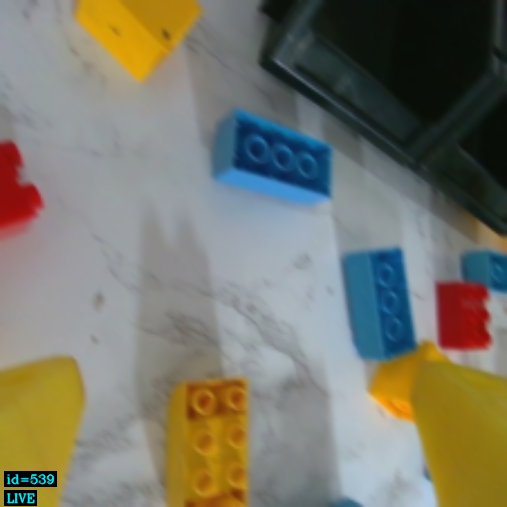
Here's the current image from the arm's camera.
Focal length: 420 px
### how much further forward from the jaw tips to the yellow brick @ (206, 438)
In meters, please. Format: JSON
{"value_m": 0.044}

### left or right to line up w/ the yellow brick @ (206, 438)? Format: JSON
{"value": "left"}

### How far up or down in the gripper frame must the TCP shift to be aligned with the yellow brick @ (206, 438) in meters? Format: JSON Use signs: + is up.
{"up_m": -0.082}

